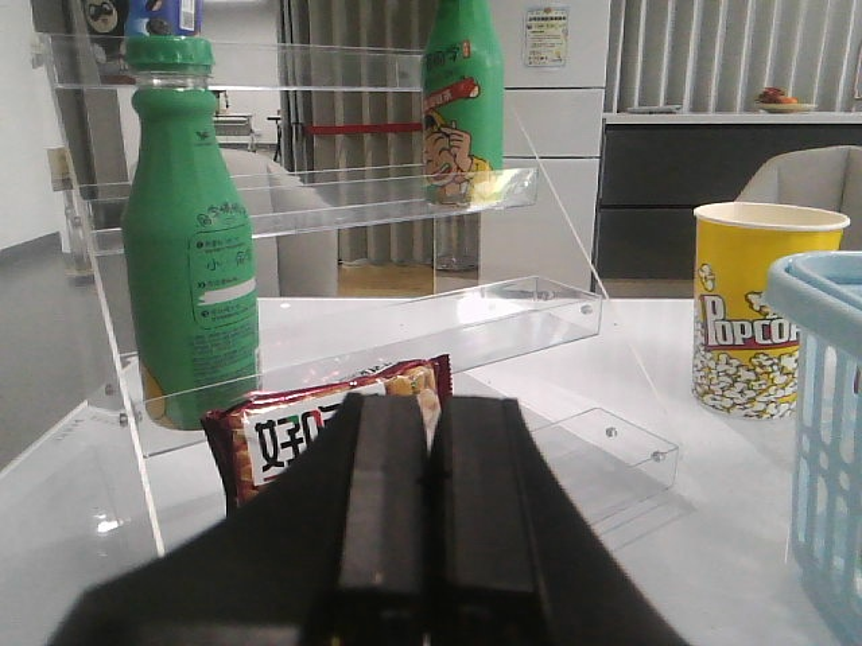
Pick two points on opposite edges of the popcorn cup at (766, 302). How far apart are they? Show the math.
True size: about 19.4 cm
Edge pixels: (760, 417), (772, 204)
Size in pixels = sqrt((772 - 760)^2 + (417 - 204)^2) = 213 px
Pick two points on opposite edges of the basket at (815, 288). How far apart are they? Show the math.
True size: about 19.8 cm
Edge pixels: (813, 252), (813, 602)
Size in pixels = 602 - 252 = 350 px
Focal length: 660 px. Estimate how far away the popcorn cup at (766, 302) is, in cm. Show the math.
Distance from the camera = focal length * true size / size in pixels = 660 * 19.4 / 213 = 60.1 cm
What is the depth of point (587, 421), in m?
0.589
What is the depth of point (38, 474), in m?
0.510
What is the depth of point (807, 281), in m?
0.334
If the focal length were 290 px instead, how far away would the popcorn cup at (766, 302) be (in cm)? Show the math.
Distance from the camera = focal length * true size / size in pixels = 290 * 19.4 / 213 = 26.4 cm
